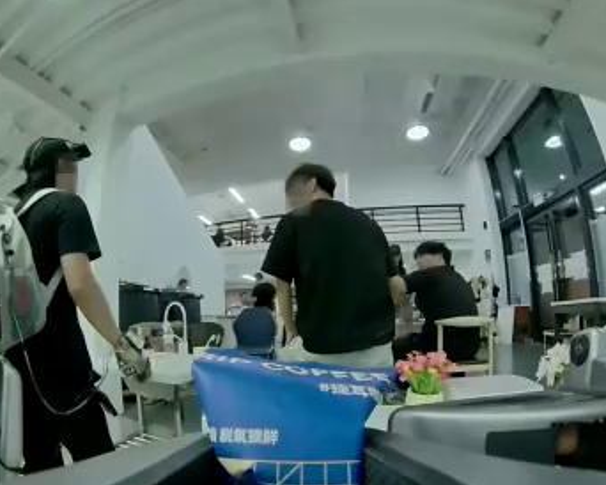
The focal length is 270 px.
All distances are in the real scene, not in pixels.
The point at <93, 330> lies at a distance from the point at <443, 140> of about 26.5 ft.
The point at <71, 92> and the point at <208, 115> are 15.3 ft apart.
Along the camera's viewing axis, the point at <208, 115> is 19.8 ft out.
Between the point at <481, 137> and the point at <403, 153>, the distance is 7.0 ft.
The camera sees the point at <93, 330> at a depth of 4.5 ft.
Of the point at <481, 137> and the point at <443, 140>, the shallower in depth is the point at <481, 137>.
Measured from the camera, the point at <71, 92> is 5.6 ft away.
